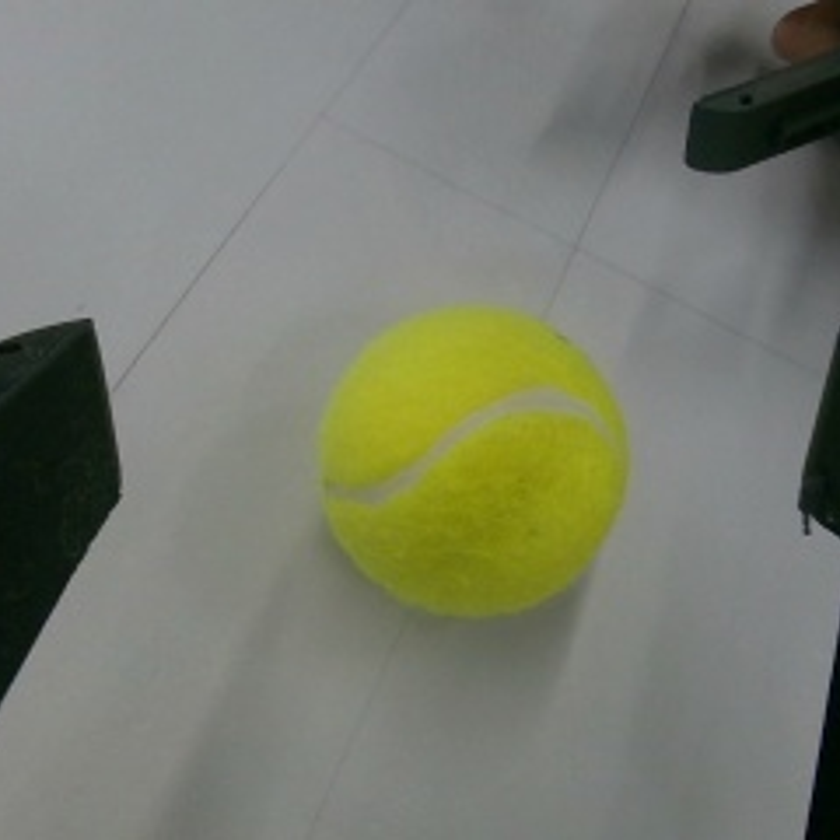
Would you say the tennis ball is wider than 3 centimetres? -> yes
